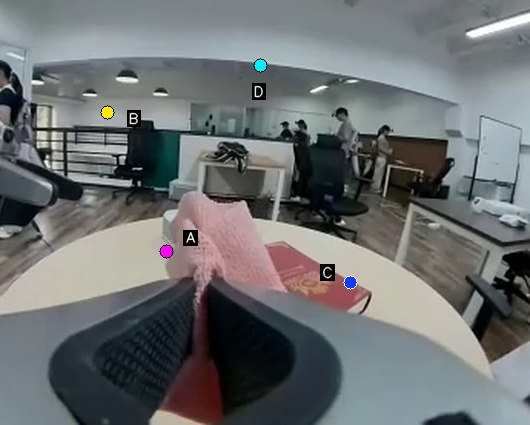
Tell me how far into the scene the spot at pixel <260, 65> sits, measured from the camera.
about 3.11m
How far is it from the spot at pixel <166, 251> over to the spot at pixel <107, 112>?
about 5.77m
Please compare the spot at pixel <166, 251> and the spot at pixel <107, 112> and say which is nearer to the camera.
the spot at pixel <166, 251>
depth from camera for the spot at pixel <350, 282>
about 0.53m
